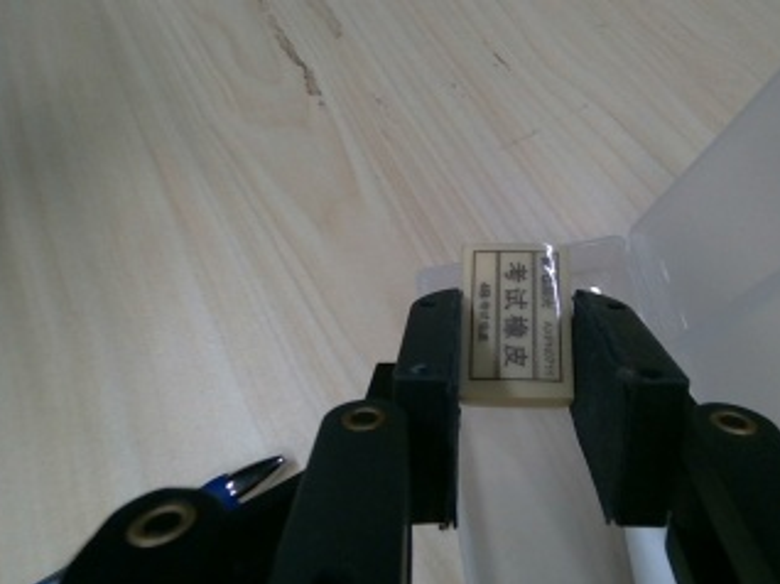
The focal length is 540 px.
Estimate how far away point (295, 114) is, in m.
0.234
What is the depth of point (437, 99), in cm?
23.5
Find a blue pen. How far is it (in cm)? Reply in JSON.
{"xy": [231, 484], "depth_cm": 16.0}
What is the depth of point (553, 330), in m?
0.089
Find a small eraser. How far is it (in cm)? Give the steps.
Position in the image: (516, 349)
Edges: (516, 246), (516, 406)
Apparent size = 406 − 246 = 160 px
Actual size ≈ 2.8 cm
Depth = focal length × actual size / apparent size = 540 × 2.8 / 160 = 9.4 cm
